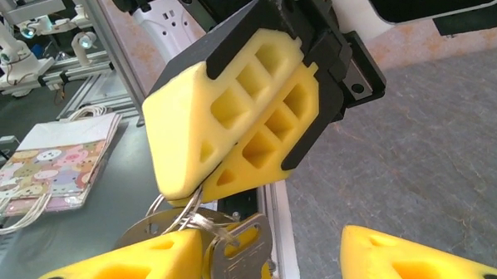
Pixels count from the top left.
Distance and direction, both horizontal and vertical, from the gripper's aim to the key at (235, 274), in centimeters? Digits only. Use signs: + is left and up.
(1.1, -1.6)
